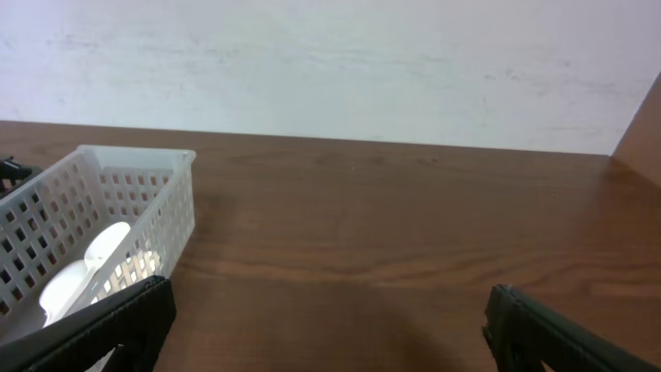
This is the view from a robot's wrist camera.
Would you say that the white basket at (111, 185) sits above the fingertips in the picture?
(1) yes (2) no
1
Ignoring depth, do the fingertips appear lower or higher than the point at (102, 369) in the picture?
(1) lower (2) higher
2
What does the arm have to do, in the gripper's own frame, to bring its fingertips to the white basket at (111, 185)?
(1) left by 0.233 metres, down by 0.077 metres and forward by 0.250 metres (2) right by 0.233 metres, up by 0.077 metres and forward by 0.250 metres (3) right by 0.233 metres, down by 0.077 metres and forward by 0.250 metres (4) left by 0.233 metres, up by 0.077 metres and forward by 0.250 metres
1
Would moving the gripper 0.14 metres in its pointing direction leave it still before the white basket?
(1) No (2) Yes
2
